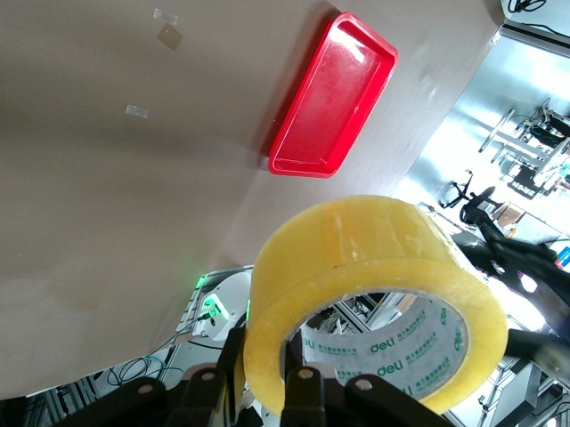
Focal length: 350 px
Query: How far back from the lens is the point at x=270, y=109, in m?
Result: 0.665 metres
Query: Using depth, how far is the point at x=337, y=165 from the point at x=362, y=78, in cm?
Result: 22.8 centimetres
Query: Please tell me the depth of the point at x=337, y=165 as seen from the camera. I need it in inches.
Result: 36.4 inches
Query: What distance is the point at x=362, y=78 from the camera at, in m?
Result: 0.795 metres
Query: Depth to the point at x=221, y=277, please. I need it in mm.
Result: 902 millimetres
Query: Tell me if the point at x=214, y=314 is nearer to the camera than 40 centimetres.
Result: no
